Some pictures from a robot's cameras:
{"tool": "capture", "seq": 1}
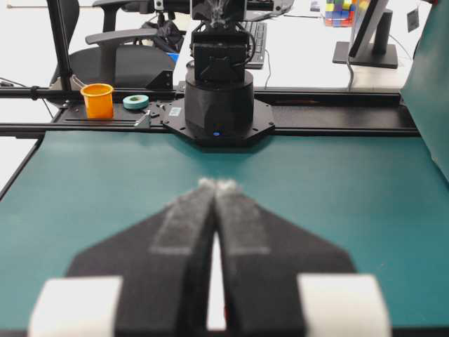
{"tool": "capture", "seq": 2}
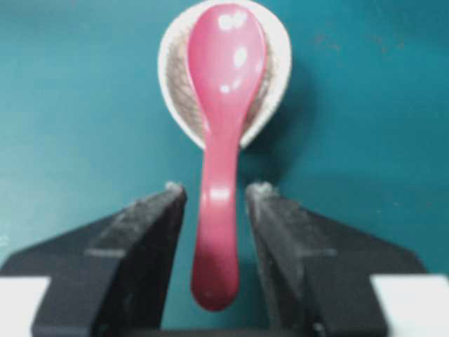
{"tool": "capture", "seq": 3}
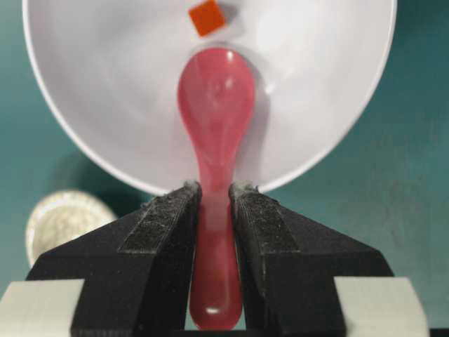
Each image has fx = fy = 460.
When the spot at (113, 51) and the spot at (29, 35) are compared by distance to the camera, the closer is the spot at (29, 35).
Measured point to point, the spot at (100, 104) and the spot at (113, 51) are 3.0 centimetres apart.
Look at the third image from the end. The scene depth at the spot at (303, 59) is 128.0 centimetres.
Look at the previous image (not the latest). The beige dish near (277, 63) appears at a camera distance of 22.0 centimetres.
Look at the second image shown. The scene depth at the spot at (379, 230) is 20.1 centimetres.
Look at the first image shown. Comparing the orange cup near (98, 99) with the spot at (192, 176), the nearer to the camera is the spot at (192, 176).
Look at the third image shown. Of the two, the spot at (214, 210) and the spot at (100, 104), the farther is the spot at (100, 104).
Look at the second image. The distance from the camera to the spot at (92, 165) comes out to 22.8 centimetres.
